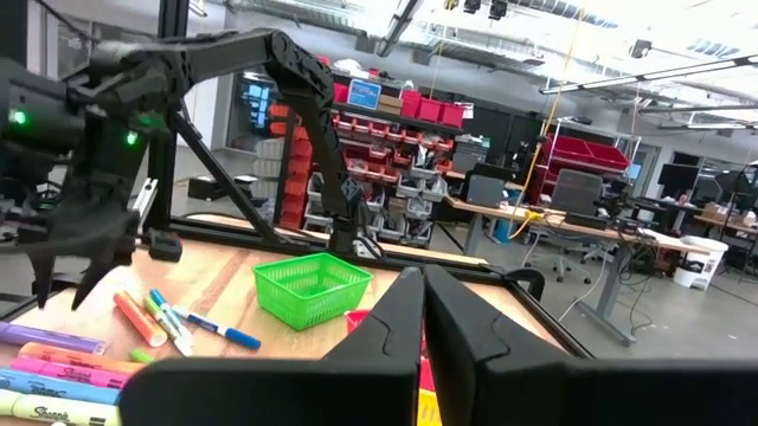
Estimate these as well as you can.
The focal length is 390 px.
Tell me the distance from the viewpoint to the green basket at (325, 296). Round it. 51 centimetres
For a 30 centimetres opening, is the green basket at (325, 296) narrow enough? yes
